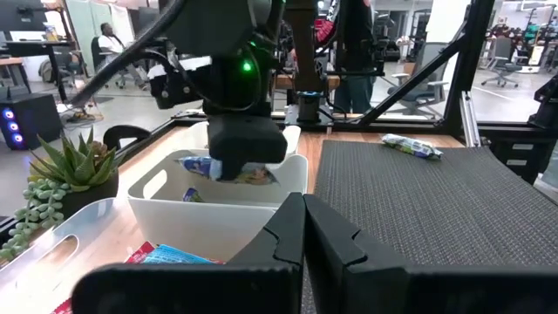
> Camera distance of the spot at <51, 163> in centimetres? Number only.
35.9
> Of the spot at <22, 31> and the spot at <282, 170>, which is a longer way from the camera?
spot at <22, 31>
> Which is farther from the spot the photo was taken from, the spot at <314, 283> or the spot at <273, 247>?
spot at <314, 283>
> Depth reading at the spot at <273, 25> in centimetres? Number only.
25.3
